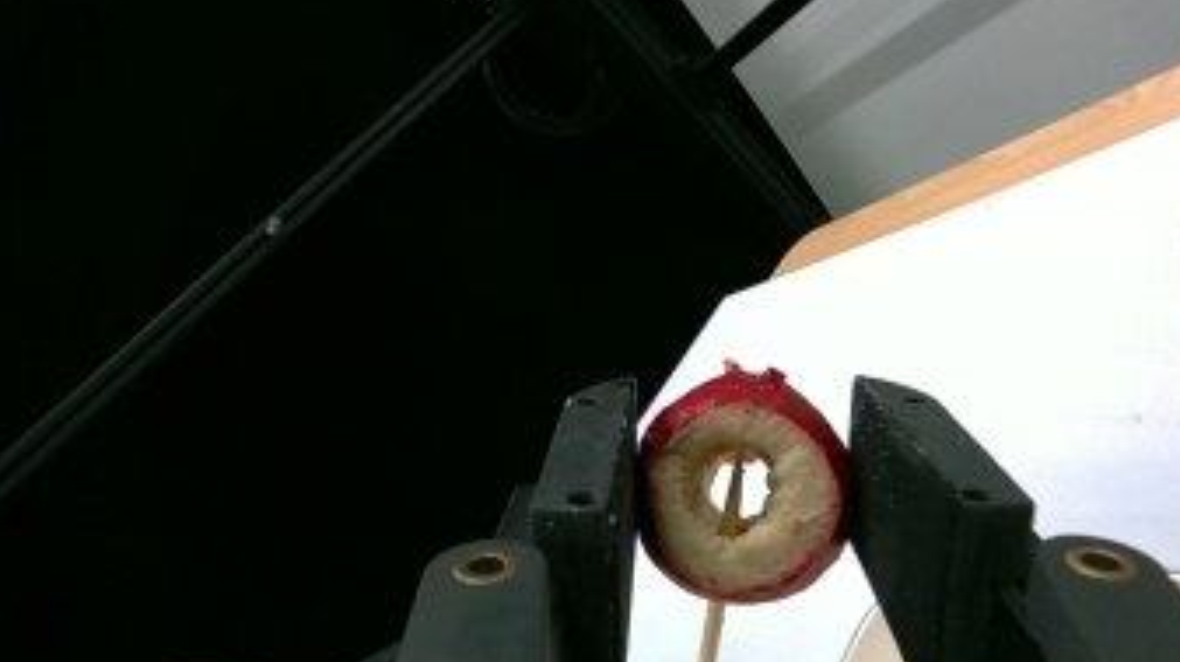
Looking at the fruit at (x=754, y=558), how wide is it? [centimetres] 2.3 centimetres
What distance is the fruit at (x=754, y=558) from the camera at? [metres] 0.085 metres
